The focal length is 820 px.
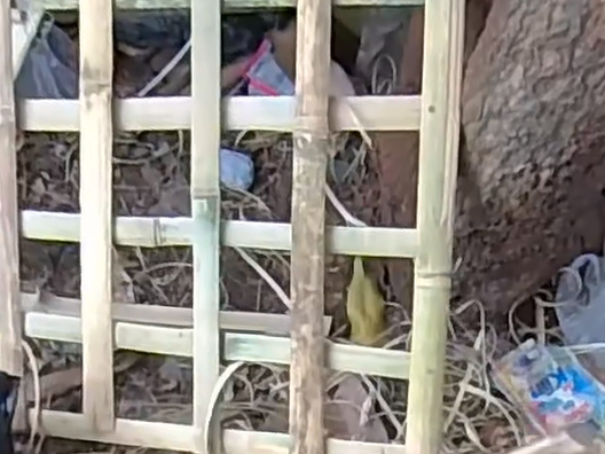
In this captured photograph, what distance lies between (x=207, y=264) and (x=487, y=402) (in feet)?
1.112

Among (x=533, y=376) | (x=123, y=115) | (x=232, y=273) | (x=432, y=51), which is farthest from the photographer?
(x=232, y=273)

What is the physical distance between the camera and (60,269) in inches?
37.77

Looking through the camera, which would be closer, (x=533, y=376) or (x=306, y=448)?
(x=306, y=448)

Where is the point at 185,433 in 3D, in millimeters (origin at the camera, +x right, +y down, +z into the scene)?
(-109, 192, 749)

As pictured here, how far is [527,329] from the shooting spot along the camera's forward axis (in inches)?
35.56

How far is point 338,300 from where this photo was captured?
36.50 inches

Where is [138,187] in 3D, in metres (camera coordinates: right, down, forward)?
(-0.201, -0.046, 1.030)

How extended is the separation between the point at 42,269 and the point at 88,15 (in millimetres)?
316

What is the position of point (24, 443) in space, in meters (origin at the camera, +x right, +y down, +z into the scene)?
(-0.275, 0.214, 0.805)

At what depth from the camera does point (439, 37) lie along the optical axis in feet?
2.280

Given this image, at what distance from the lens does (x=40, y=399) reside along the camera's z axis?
824 mm

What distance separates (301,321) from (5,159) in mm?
321

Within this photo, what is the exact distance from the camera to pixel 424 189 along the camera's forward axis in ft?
2.304

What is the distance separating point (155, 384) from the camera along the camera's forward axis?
2.864 feet

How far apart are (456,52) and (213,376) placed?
0.350 meters

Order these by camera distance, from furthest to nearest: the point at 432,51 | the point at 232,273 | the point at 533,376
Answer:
the point at 232,273, the point at 533,376, the point at 432,51

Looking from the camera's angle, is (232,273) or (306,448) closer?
(306,448)

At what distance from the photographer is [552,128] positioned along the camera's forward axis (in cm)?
64.0

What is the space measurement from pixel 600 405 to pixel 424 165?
34.5 centimetres

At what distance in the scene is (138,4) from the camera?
2.510 feet

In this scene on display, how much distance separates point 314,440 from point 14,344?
0.308 meters
